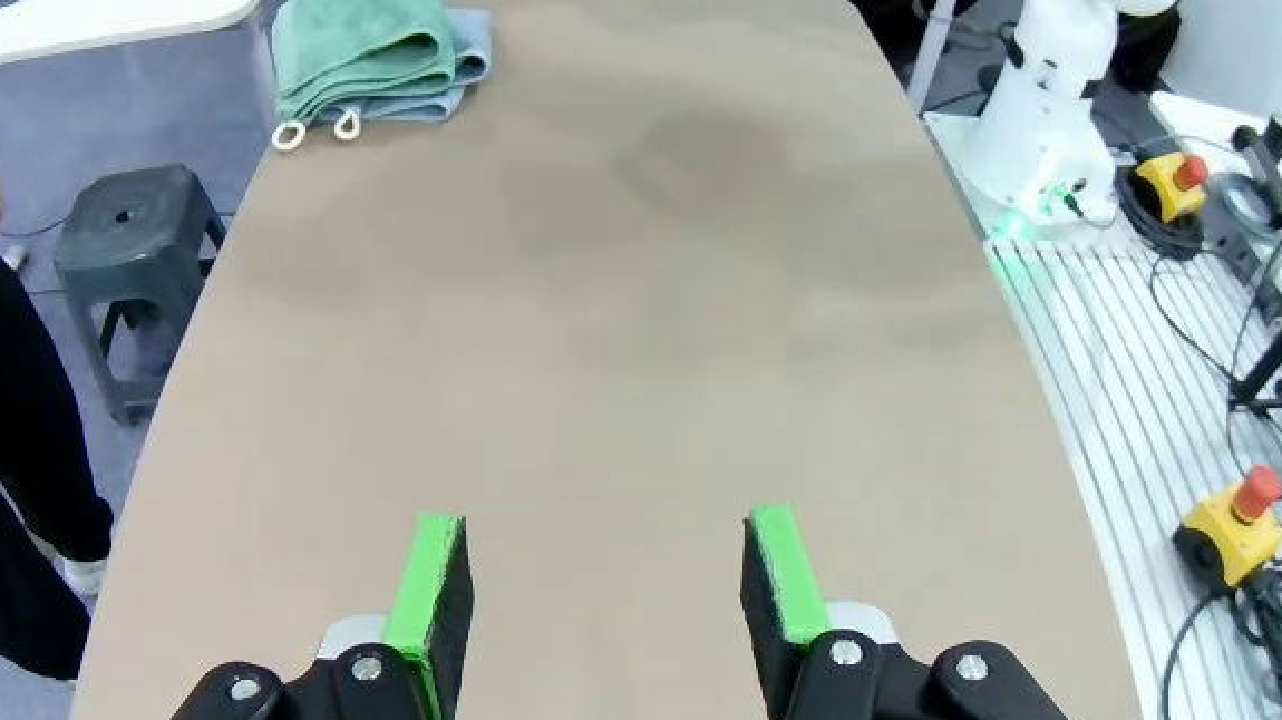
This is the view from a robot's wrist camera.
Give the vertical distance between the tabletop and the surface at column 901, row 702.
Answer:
Relative to the tabletop, the height of the surface at column 901, row 702 is 29.9 cm.
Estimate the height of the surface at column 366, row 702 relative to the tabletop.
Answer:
Relative to the tabletop, the height of the surface at column 366, row 702 is 30.1 cm.
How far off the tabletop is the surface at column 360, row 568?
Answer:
Relative to the tabletop, the height of the surface at column 360, row 568 is 0.0 cm.
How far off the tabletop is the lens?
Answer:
The camera is 39.9 cm above the tabletop.
